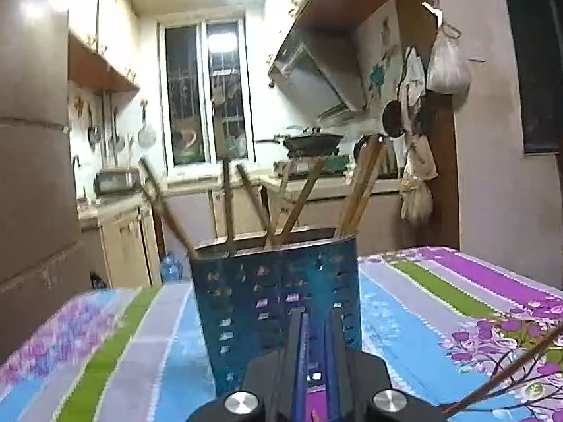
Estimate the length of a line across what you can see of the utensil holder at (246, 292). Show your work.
Actual span: about 14.2 cm
Edges: (201, 320), (358, 291)
Span in the image = sqrt((358 - 201)^2 + (320 - 291)^2) = 160 px
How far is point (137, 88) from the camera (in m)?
2.970
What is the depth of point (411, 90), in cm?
145.1
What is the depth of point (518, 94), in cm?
146.5
